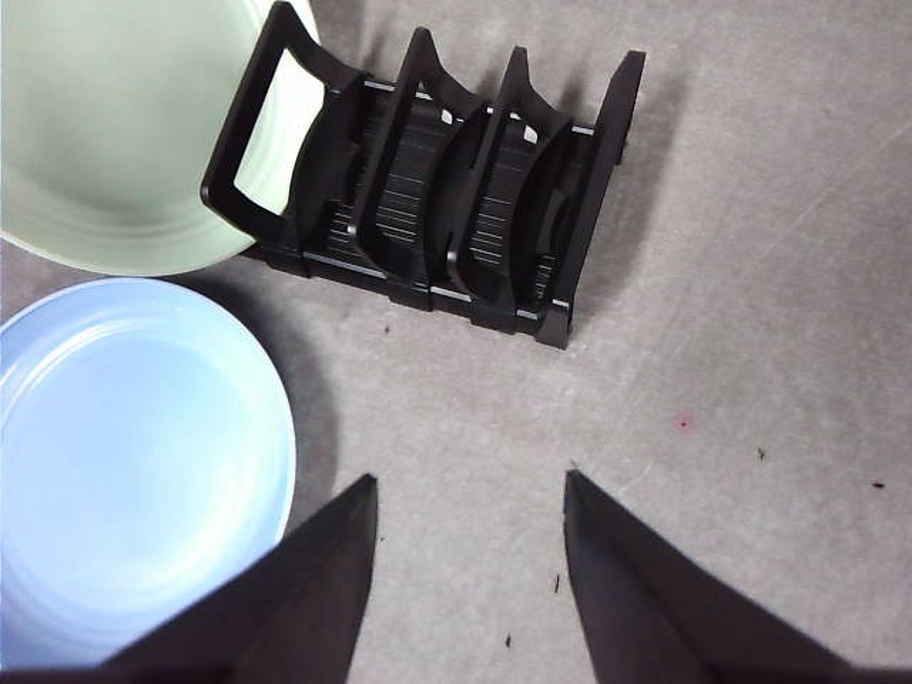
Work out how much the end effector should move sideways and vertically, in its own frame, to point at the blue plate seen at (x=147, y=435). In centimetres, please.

left: 16.9, then down: 9.8

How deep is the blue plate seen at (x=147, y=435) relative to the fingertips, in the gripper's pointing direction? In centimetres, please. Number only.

19.5

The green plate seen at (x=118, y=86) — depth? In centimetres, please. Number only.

31.6

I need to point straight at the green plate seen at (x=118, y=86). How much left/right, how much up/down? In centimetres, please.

left: 17.1, then up: 7.4

